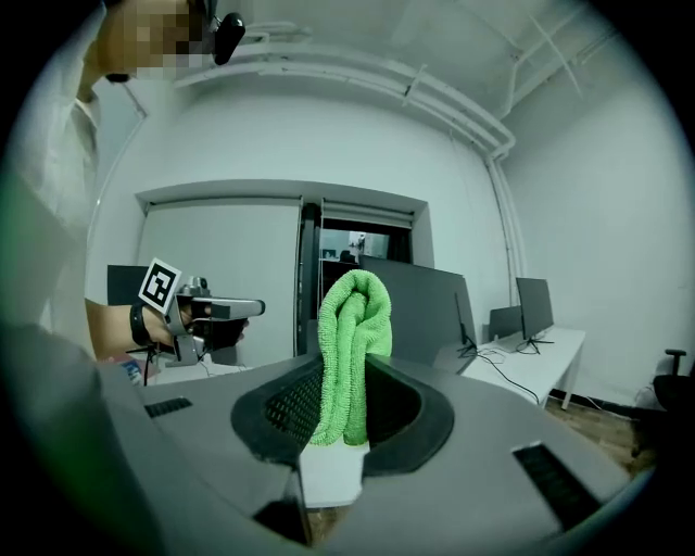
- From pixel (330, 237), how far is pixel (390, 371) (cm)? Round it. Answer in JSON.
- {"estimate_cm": 129}
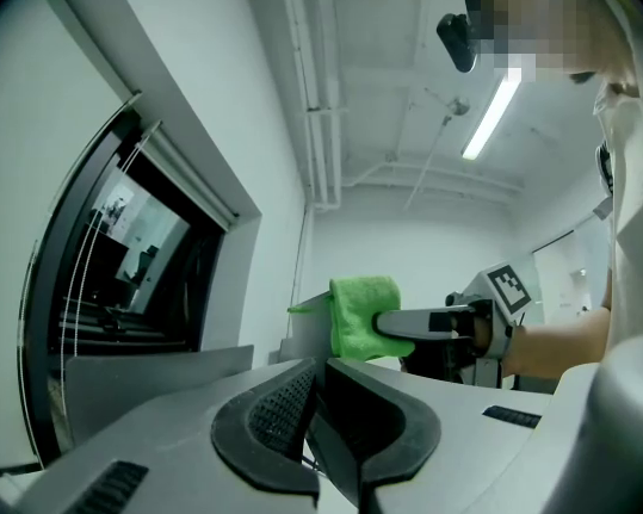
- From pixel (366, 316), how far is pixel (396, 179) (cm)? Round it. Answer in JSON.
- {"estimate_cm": 297}
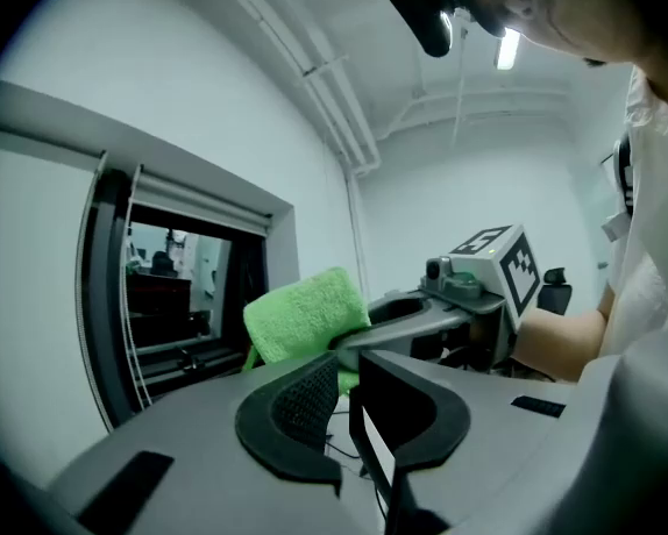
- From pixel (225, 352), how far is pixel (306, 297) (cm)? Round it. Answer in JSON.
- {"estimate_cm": 119}
